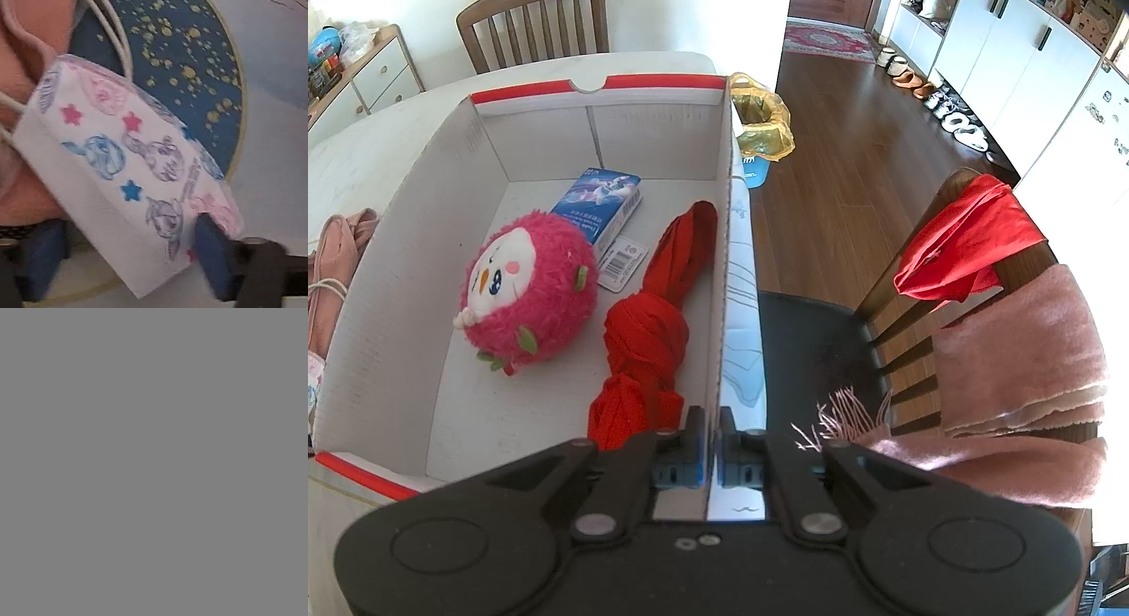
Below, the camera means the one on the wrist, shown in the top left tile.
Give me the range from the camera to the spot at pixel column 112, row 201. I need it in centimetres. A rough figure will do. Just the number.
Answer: 13
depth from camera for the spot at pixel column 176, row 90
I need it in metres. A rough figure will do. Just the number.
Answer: 0.21
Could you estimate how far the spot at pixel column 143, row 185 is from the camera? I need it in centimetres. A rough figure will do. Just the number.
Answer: 13
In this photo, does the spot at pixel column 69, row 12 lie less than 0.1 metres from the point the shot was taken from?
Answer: no
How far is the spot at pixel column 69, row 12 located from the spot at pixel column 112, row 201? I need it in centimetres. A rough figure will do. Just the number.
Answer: 12
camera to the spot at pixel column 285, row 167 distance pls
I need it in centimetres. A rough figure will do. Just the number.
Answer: 21
